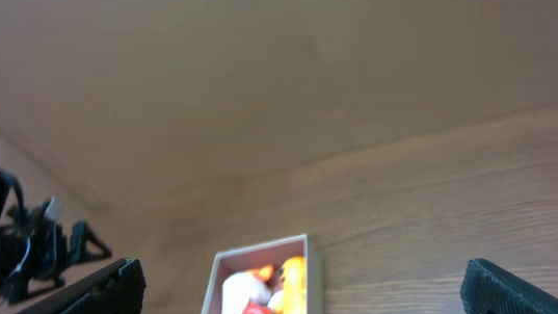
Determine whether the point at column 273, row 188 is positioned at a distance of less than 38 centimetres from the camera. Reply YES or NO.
NO
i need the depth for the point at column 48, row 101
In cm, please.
The z-distance from the camera to the point at column 48, row 101 is 88.9 centimetres.
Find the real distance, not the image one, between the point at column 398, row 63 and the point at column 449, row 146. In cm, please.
The actual distance between the point at column 398, row 63 and the point at column 449, row 146 is close to 22.4 centimetres.
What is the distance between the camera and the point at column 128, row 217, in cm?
Relative to the camera, the point at column 128, row 217 sits at a depth of 110.5 centimetres.
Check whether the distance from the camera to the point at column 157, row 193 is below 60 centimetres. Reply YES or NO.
NO
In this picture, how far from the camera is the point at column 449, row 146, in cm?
The camera is separated from the point at column 449, row 146 by 74.7 centimetres.
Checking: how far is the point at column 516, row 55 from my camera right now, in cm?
The z-distance from the camera to the point at column 516, row 55 is 65.6 centimetres.
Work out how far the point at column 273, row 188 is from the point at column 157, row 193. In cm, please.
The Euclidean distance from the point at column 273, row 188 to the point at column 157, row 193 measures 41.3 centimetres.
